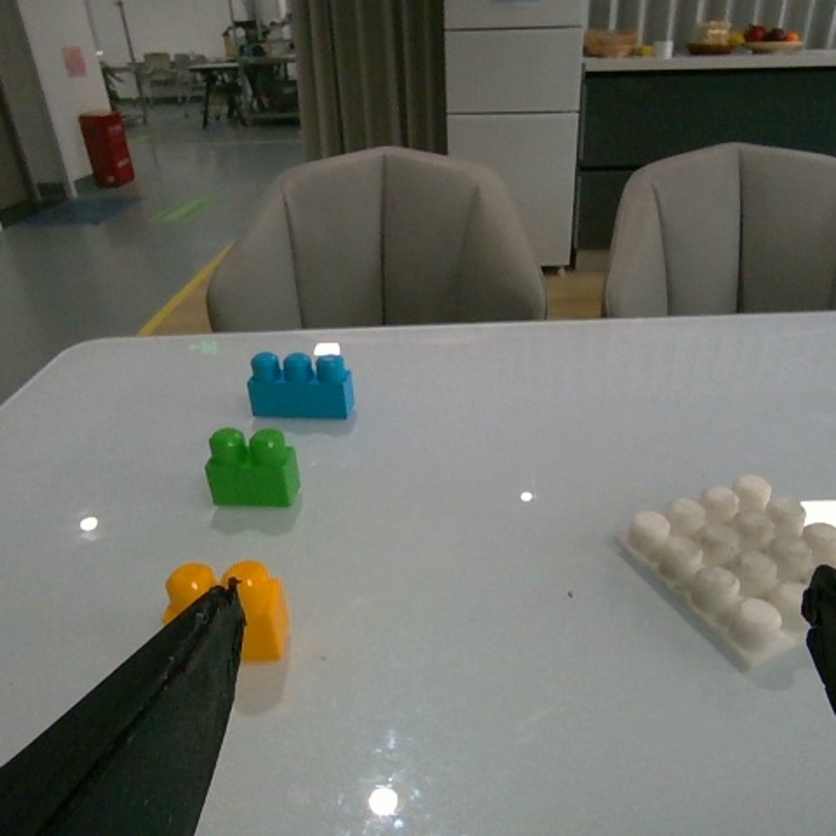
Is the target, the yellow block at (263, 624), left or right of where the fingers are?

left

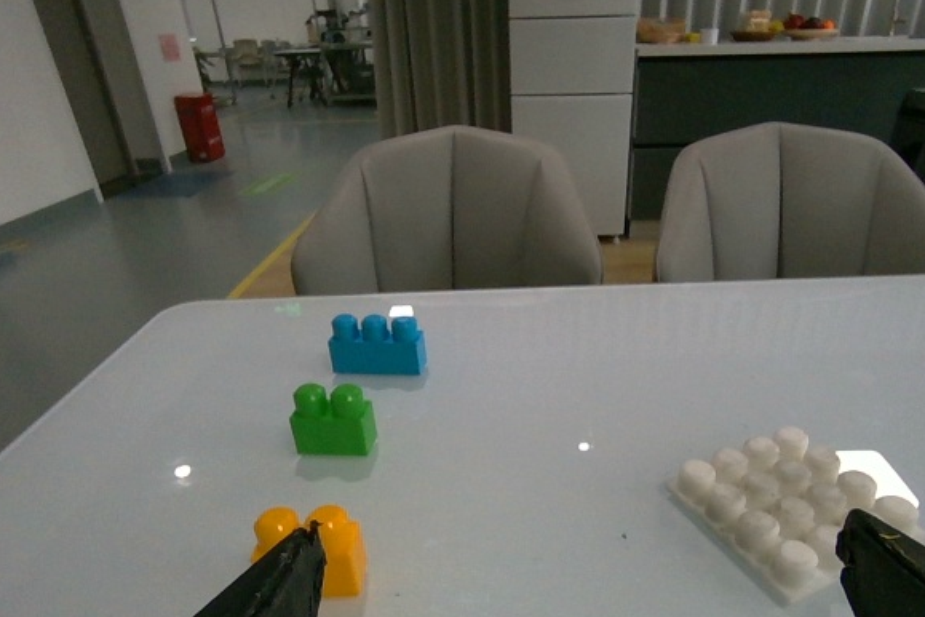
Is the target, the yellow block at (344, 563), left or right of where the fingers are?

left

